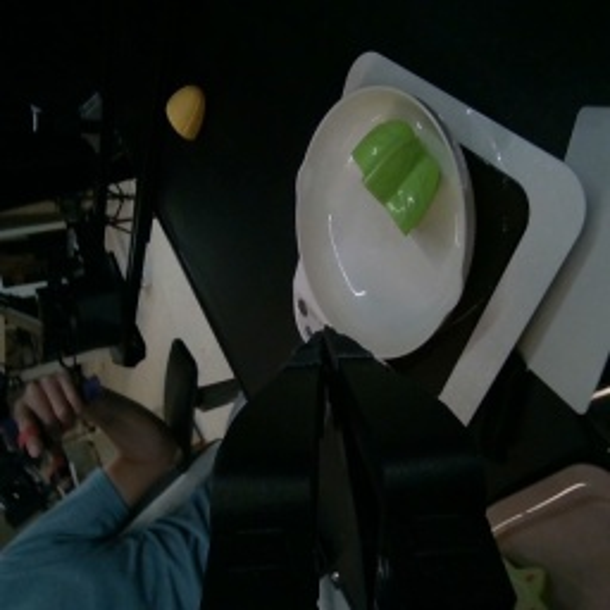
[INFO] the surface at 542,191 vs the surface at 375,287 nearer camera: the surface at 542,191
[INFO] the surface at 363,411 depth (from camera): 0.087 m
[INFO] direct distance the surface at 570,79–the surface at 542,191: 0.054 m
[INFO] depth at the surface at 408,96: 0.197 m
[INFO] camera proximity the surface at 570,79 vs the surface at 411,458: the surface at 411,458
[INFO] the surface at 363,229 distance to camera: 0.255 m
